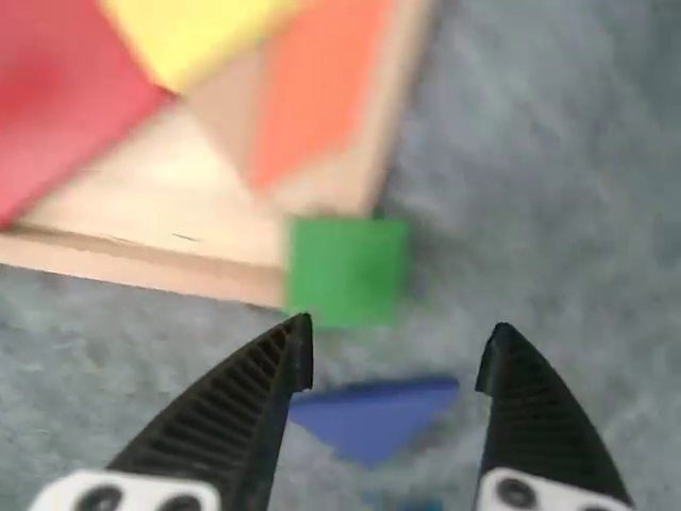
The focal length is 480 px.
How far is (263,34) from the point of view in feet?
0.44

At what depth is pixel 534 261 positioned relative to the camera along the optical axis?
16.8cm

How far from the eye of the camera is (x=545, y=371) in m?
0.10

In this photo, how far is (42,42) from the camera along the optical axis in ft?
0.44

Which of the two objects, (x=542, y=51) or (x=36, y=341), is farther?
(x=36, y=341)

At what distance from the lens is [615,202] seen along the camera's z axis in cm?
16.1

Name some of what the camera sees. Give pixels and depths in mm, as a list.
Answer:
- blue triangle (372, 413): 182 mm
- green square (346, 268): 149 mm

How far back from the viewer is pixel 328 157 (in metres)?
0.14

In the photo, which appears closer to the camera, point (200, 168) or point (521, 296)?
point (200, 168)

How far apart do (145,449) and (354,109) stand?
102 millimetres

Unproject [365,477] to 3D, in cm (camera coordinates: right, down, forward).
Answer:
(1.3, 9.4, 20.0)

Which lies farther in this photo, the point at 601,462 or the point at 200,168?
the point at 200,168

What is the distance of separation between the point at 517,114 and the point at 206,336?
12.9 cm

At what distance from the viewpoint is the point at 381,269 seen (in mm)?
149

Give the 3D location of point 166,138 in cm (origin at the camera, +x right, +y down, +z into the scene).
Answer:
(-5.2, -3.4, 14.9)

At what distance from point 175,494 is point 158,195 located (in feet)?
0.34

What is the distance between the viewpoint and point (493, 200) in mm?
161

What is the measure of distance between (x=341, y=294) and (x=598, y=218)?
0.298ft
